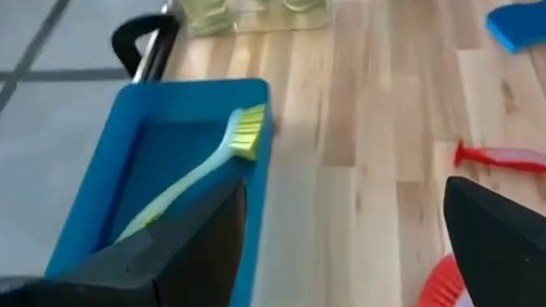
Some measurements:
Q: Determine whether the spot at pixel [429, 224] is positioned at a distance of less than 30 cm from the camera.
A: No.
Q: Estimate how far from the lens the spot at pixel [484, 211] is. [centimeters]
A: 8.3 cm.
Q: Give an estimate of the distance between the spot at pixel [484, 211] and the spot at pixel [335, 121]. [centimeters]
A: 43.4 cm.
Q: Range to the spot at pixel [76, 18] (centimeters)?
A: 234.7 cm.
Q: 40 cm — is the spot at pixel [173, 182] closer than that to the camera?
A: No.
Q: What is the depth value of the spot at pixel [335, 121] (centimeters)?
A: 51.3 cm.
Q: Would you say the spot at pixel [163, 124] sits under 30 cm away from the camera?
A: No.
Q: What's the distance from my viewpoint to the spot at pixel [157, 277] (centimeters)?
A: 6.1 cm.
